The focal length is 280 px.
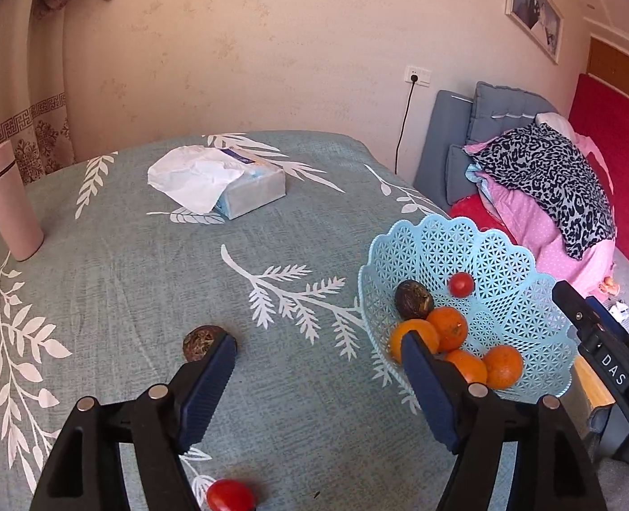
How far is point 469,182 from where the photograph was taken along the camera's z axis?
125.6 centimetres

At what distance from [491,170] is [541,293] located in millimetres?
1213

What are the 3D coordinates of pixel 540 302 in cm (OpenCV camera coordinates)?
(23.2, 4.7, 21.0)

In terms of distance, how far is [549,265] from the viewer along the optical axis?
83.7 cm

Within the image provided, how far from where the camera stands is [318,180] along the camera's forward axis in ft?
1.354

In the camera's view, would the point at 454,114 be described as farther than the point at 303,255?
Yes

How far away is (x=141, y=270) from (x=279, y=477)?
22.8cm

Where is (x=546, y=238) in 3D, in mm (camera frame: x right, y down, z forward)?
(978, -78, 862)

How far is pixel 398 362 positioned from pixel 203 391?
132 millimetres

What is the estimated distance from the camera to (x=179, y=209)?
323 millimetres

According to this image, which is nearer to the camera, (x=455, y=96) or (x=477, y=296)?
(x=477, y=296)

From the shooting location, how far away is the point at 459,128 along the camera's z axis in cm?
125.8

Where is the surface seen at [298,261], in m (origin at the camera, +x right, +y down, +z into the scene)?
(-0.016, 0.006, 0.283)

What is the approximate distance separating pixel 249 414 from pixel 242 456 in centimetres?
3.2

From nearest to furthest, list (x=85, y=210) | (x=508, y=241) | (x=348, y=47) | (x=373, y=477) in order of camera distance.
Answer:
1. (x=373, y=477)
2. (x=508, y=241)
3. (x=85, y=210)
4. (x=348, y=47)

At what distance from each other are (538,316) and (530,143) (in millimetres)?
1423

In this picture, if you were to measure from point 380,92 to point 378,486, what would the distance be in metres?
1.366

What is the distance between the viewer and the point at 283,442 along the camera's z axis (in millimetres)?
153

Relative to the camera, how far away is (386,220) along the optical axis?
0.353 meters

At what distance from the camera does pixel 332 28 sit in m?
0.825

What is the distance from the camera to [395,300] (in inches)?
9.21

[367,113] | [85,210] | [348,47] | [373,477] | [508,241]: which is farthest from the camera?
[367,113]
